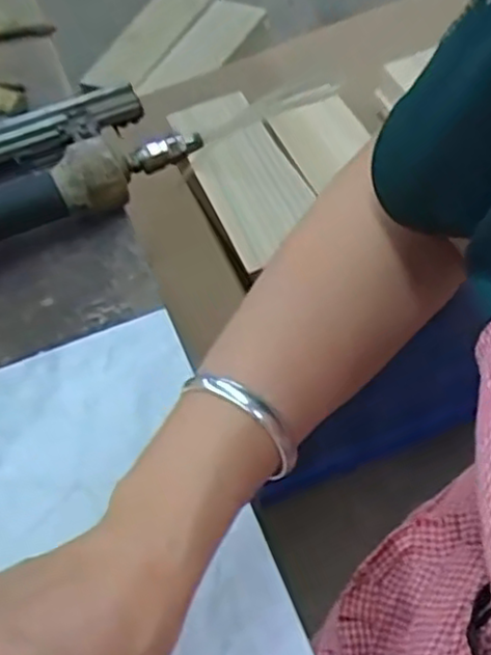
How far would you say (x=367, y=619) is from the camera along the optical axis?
43.9 centimetres

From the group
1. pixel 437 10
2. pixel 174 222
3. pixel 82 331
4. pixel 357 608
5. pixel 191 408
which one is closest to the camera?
pixel 191 408

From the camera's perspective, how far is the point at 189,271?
2.579 feet

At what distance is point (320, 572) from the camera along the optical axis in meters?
1.034

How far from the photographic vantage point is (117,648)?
26.0 centimetres

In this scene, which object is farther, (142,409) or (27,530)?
(142,409)

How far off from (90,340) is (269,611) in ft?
0.686

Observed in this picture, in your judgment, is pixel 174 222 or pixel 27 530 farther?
pixel 174 222

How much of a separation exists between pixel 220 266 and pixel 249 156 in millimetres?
131

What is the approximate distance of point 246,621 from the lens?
36.2 centimetres

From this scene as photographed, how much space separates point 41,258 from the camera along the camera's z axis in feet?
1.734

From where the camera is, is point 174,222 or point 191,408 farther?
point 174,222

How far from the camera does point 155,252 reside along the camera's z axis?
744 millimetres

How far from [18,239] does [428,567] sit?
349 mm

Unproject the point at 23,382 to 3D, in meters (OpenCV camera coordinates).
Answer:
(-0.139, 0.035, 0.462)

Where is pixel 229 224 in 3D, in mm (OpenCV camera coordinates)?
(-18, -120, 865)

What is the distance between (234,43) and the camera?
1238mm

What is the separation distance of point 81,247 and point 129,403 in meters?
0.140

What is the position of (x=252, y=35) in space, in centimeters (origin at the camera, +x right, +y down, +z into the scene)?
(1.2, -50.2, 128.1)

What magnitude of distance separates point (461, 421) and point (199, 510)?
89.2 centimetres

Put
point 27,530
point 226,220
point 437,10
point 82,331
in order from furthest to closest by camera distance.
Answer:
point 437,10 > point 226,220 > point 82,331 > point 27,530

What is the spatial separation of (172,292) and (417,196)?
52.5 cm

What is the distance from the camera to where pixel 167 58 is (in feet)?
3.991
